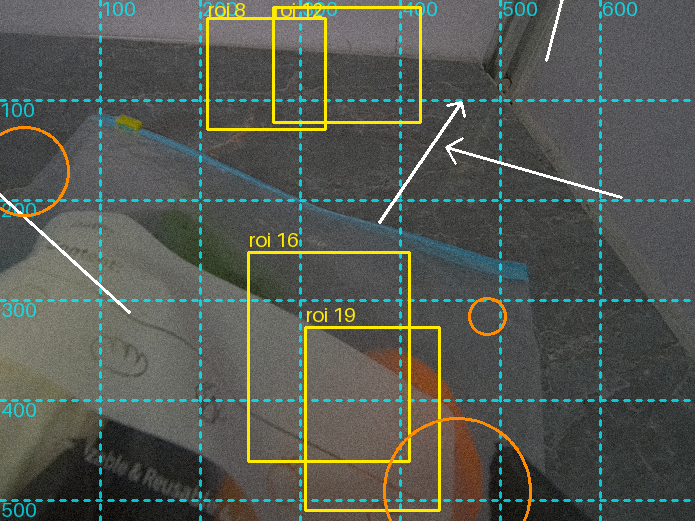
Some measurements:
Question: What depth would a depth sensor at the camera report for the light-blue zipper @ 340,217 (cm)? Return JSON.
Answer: {"value_cm": 27.4}

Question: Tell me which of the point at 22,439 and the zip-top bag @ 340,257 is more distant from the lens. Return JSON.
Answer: {"value": "zip-top bag @ 340,257"}

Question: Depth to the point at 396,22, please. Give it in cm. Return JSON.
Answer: {"value_cm": 43.8}

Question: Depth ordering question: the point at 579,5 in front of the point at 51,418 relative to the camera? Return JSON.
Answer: {"value": false}

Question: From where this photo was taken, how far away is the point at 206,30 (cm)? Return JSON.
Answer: {"value_cm": 39.8}

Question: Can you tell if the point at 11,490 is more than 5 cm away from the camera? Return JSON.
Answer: {"value": true}

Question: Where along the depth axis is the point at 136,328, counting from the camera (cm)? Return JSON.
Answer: {"value_cm": 11.3}

